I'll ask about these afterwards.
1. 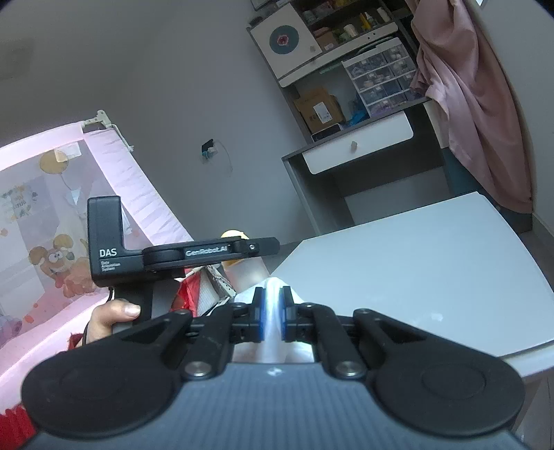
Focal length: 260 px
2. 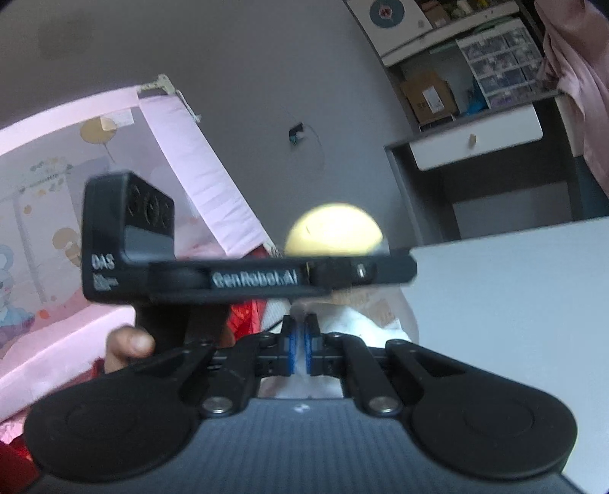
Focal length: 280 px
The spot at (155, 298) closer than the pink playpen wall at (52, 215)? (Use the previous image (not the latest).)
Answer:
Yes
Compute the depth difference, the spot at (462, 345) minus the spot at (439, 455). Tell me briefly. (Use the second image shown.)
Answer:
Just about 0.15 m.
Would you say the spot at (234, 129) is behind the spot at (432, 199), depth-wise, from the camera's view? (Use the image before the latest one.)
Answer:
Yes
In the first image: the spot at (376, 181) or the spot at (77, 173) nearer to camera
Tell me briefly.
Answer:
The spot at (77, 173) is closer to the camera.
